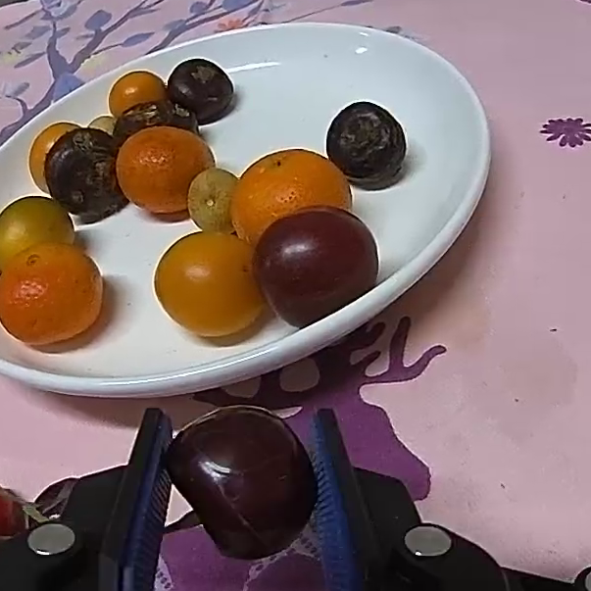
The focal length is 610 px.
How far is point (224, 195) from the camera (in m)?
0.241
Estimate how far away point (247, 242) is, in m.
0.206
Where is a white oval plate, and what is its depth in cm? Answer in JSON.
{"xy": [294, 73], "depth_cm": 32.7}
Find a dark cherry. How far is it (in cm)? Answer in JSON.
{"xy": [239, 463], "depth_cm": 10.6}
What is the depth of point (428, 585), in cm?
7.0
